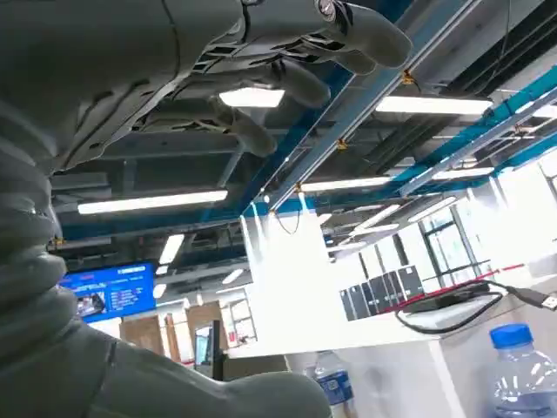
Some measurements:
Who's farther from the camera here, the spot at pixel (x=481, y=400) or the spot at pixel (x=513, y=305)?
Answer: spot at pixel (x=513, y=305)
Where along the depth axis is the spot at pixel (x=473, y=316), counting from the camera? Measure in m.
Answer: 0.305
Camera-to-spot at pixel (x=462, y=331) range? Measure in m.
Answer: 0.310
